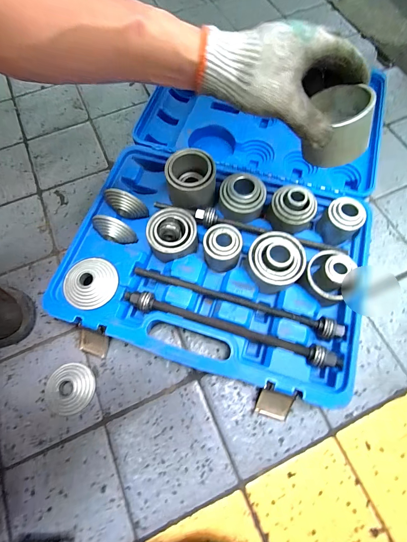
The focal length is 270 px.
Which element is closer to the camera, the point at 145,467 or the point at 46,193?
the point at 145,467

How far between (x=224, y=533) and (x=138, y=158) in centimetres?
61.7

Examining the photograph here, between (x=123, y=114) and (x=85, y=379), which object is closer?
(x=85, y=379)

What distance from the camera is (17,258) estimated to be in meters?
0.502

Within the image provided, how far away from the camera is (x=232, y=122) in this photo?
1.883 feet

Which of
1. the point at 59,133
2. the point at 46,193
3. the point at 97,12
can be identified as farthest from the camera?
the point at 59,133

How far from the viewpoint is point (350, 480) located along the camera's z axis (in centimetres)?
37.3

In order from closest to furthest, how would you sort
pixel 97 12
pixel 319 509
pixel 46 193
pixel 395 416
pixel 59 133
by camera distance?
pixel 97 12 < pixel 319 509 < pixel 395 416 < pixel 46 193 < pixel 59 133

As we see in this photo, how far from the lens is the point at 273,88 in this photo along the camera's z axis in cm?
25.7

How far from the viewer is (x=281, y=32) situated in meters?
0.246

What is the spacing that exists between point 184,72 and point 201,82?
0.78 inches

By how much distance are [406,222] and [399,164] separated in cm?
14.3

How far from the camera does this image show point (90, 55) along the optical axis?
0.256 metres

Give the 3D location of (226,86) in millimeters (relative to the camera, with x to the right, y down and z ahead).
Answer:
(23, -186, 267)

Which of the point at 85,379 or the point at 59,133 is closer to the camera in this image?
the point at 85,379

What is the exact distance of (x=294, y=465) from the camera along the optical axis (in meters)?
0.382

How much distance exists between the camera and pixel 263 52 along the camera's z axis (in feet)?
0.819

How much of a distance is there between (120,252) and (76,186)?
0.729 ft

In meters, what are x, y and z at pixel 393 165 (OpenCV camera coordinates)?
(0.401, -0.224, 0.562)

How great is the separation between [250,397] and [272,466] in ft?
0.303

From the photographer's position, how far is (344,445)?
389 mm

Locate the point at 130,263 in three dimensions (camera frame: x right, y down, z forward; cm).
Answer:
(-12.3, -1.2, 44.9)

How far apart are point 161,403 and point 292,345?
221 mm
